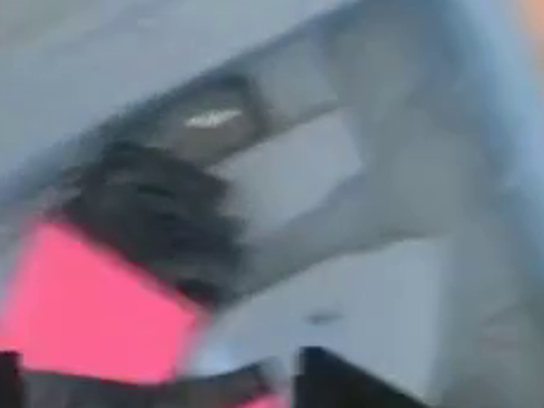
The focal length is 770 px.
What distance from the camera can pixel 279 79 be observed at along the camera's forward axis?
16.8 cm

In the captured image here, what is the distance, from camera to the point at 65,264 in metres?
0.152

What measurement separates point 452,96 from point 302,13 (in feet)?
0.133

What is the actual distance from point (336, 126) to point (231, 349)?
5.2 centimetres

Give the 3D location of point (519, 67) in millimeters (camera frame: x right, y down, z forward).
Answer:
(50, -28, 178)

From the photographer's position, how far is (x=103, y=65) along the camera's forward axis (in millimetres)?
148

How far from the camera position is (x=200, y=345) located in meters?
0.164

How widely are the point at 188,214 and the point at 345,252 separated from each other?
3.6 cm

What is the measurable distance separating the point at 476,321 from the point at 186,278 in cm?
6.6

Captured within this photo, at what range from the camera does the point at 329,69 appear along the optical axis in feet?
0.565

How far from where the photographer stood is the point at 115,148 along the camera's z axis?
0.159m

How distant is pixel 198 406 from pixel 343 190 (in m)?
0.056

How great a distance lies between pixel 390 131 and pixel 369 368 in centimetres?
5.2

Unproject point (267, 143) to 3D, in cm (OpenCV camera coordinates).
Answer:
(-0.2, -1.3, 16.7)

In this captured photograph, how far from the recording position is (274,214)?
0.169 metres

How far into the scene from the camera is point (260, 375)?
0.547 feet

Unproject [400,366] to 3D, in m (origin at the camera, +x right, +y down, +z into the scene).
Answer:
(0.028, 0.037, 0.179)

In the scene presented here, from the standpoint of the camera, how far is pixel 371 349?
178mm
